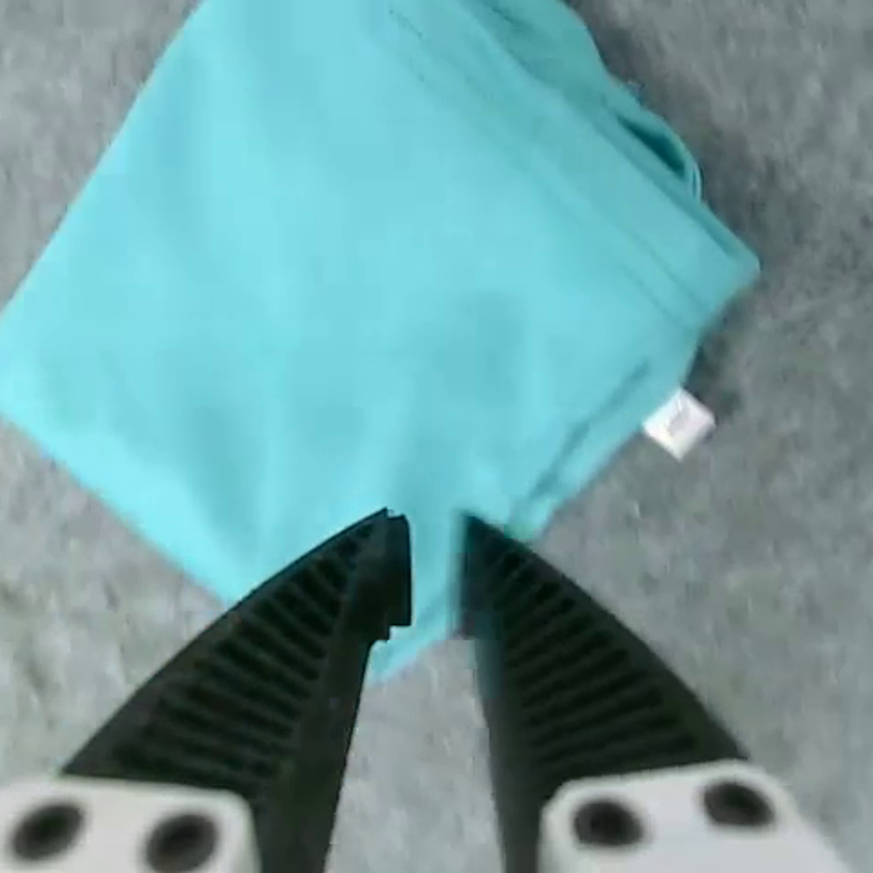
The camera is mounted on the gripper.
Prompt: In the real world, how wide is the small white label? Give it in cm.
Response: 1.4 centimeters

Prompt: Measure how far the small white label at (679, 424) and the teal shirt at (350, 310) are from each other. Give it in cm.
Response: 8.6 centimeters

Prompt: Compute the depth of the teal shirt in camera coordinates. Give it in cm.
Response: 20.1 centimeters

Prompt: How far away does the small white label sit from the point where this was shot? Give it in cm.
Response: 20.6 centimeters

